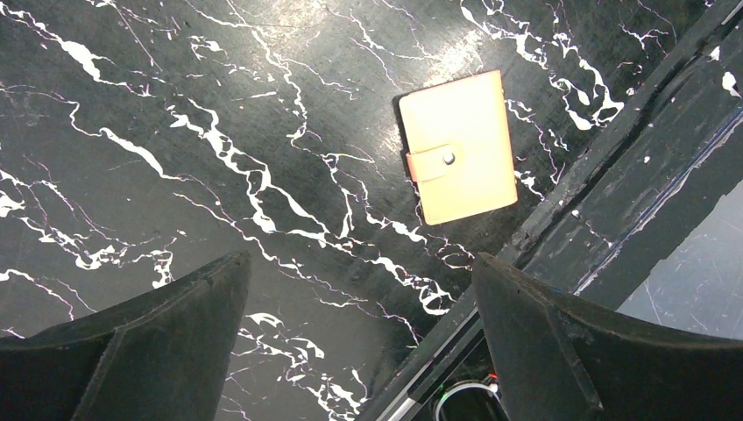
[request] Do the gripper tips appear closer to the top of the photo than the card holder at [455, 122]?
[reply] No.
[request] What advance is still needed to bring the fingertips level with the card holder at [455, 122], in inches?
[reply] 6.0 in in the pointing direction.
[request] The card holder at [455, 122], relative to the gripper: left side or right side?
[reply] Pretty sure it's right.
